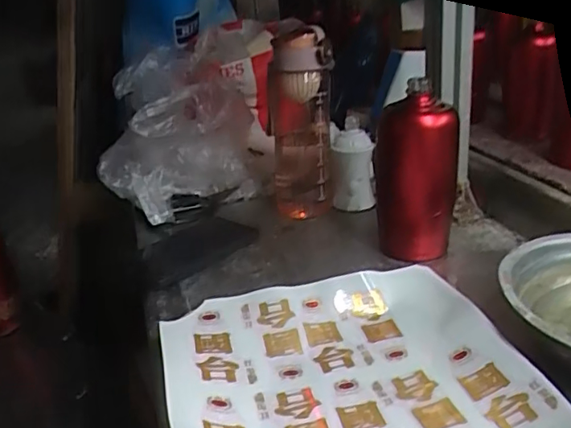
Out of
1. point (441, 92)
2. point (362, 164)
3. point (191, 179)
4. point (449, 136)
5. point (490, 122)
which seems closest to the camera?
point (449, 136)

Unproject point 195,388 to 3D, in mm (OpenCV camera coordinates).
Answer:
(-66, 128, 414)

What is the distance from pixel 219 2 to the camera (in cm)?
115.4

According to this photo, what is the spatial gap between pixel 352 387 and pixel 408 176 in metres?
0.24

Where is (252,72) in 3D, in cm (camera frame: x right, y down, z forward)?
(-5.5, -23.5, 93.1)

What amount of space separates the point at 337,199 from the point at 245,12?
98.6 cm

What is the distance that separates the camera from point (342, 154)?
0.74 metres

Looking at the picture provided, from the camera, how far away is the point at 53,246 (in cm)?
219.9

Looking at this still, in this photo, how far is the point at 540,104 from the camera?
87.2 cm

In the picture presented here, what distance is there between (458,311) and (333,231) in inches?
9.49

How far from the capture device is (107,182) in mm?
754

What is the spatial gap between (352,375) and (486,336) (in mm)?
113

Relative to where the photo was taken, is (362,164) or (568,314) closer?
(568,314)

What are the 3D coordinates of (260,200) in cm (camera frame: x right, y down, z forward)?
(-3.7, -1.9, 81.1)

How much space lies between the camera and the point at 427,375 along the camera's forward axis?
44.1cm

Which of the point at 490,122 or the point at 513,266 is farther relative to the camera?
the point at 490,122

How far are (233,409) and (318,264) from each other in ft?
0.82

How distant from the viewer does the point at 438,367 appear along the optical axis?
1.471ft

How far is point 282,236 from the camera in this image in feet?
2.22

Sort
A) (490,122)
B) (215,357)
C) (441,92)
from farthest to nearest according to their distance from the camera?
1. (490,122)
2. (441,92)
3. (215,357)

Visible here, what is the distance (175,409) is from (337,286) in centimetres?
20.9

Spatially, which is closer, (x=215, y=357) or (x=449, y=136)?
(x=215, y=357)

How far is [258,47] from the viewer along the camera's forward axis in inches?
46.26
